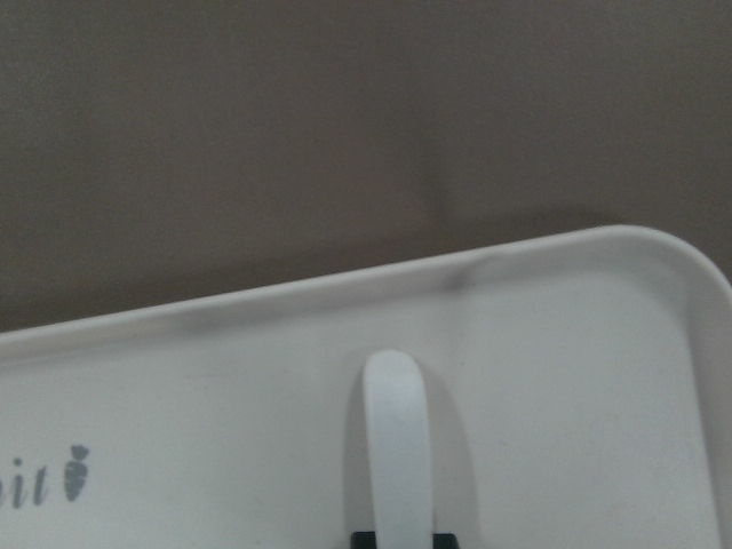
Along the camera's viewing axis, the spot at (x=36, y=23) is 15.9 cm out.
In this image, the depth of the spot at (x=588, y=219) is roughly 15.7 cm.
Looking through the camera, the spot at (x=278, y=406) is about 15.8 cm away.
